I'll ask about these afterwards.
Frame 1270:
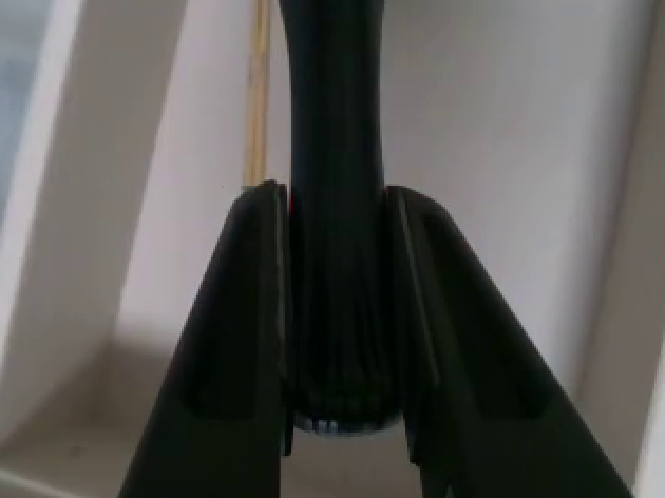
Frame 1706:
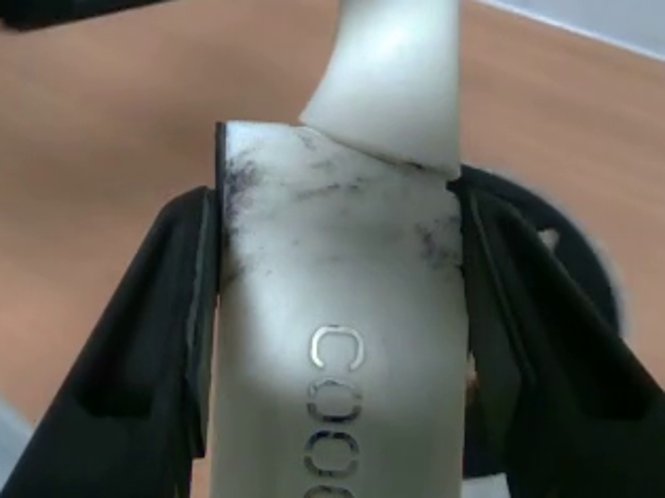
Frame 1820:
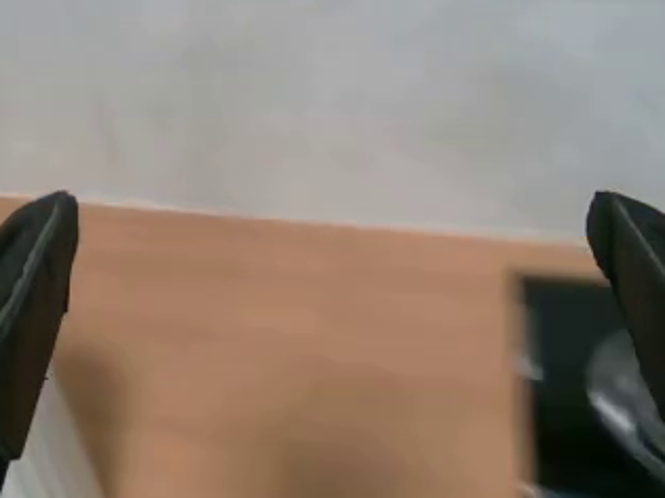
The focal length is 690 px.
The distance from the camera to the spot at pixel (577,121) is 74.2 centimetres.
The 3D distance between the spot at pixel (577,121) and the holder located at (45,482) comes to 61.4 centimetres.
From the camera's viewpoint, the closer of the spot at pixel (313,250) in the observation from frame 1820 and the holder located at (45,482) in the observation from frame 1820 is the holder located at (45,482) in the observation from frame 1820.
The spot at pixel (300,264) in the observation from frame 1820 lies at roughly 79.4 centimetres from the camera.
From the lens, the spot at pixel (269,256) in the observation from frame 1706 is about 12.0 centimetres away.
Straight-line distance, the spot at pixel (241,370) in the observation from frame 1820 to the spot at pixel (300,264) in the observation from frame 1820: 17.5 centimetres.
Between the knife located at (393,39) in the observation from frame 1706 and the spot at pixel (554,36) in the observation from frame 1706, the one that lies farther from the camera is the spot at pixel (554,36) in the observation from frame 1706.
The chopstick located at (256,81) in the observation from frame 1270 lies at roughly 48.7 centimetres from the camera.
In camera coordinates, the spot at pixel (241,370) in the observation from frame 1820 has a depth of 65.9 centimetres.
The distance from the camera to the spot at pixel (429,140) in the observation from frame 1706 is 12.4 centimetres.
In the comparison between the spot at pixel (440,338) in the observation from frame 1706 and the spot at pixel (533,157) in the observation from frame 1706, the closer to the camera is the spot at pixel (440,338) in the observation from frame 1706.
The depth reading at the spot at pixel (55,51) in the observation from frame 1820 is 78.1 centimetres.
